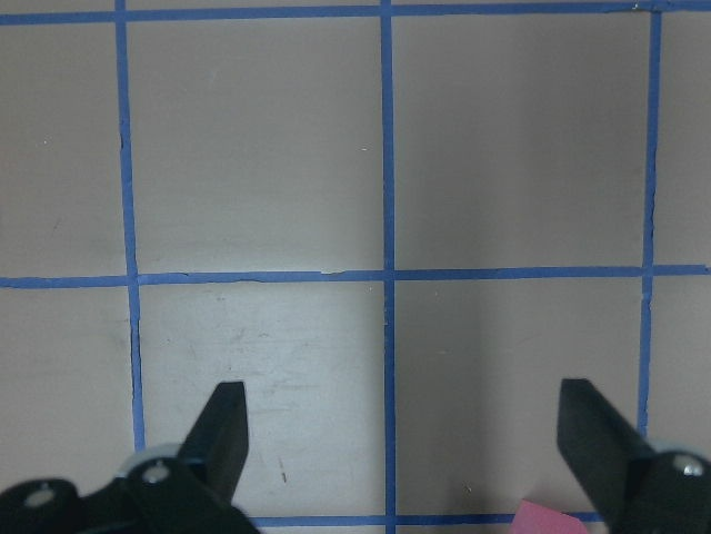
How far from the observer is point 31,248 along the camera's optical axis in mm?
488

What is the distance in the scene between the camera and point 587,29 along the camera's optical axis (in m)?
0.483

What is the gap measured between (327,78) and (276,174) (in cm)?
10.2

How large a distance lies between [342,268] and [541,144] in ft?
0.726

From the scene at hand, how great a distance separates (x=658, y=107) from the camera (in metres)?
0.484

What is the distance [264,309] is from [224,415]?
0.371m

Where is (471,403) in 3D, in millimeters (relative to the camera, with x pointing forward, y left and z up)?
(489, -106, -130)

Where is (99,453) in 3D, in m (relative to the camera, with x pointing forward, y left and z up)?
(0.491, 0.250, -0.179)

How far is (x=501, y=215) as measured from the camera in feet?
1.593

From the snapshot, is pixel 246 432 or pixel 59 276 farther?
pixel 59 276

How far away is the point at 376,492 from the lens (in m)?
0.490

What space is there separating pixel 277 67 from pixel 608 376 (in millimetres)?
427

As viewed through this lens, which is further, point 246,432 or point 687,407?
point 687,407

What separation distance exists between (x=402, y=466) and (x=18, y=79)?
51.8 cm

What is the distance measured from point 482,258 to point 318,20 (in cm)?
27.2

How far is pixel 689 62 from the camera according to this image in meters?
0.484

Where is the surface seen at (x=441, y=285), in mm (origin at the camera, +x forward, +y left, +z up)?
(488, -77, -18)

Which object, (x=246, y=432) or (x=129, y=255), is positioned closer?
(x=246, y=432)

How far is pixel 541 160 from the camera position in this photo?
1.591ft

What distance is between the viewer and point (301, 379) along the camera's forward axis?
489 millimetres

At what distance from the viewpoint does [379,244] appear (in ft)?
1.596
